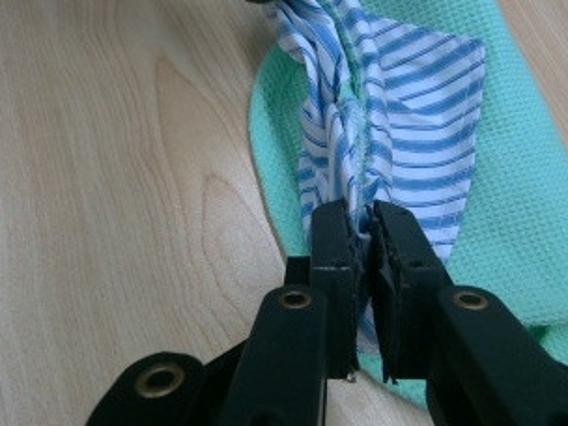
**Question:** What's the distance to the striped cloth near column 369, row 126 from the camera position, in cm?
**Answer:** 11.5

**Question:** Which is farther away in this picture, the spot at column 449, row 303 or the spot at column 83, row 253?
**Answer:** spot at column 83, row 253

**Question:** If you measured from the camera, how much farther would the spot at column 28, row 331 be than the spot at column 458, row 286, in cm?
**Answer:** 6.1

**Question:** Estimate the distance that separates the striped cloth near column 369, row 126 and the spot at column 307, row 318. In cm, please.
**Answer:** 6.9

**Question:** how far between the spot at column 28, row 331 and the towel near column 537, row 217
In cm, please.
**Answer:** 17.1

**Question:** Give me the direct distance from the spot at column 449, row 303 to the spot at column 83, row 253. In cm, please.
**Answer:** 11.9

